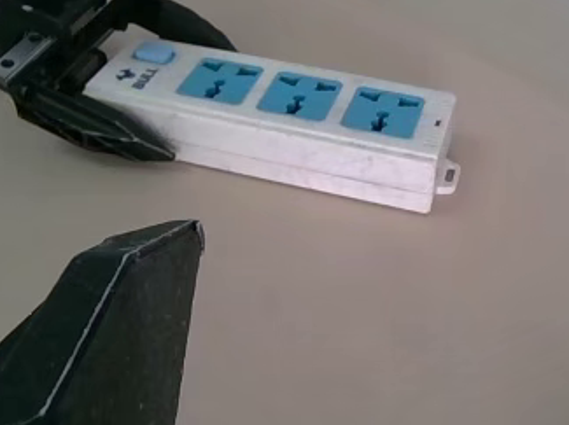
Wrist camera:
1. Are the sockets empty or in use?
Empty
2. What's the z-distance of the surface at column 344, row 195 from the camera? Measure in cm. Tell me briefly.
About 32.5 cm from the camera.
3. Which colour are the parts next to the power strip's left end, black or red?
Black
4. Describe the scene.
A white power strip with blue sockets lies on a plain beige surface. A black gripper at the upper left reaches around one end of it, and another dark, pointed gripper finger shows at the lower left.
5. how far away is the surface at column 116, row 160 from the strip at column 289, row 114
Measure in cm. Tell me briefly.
Looks like 9.8 cm.
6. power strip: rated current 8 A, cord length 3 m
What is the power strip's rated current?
The power strip's rated current is 8 A.
